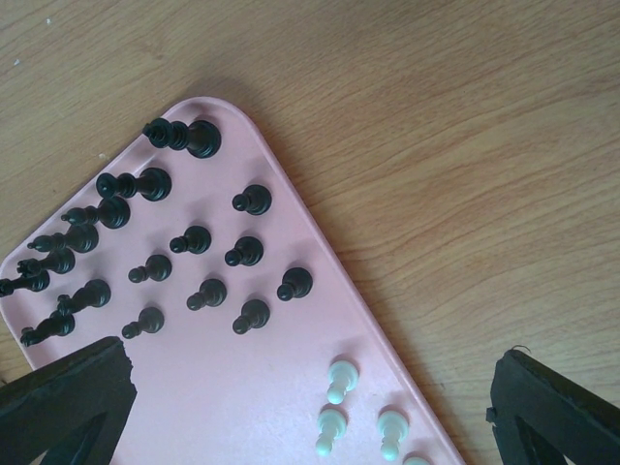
What's the physical length of the white pawn near <343, 372>?
It's about 0.8 inches long.
The pink tray near <225, 397> from the white pawn near <343, 372>, distance?
approx 3.1 inches
Can you tell me whether the pink tray near <225, 397> or the white pawn near <343, 372> is closer to the camera?
That would be the white pawn.
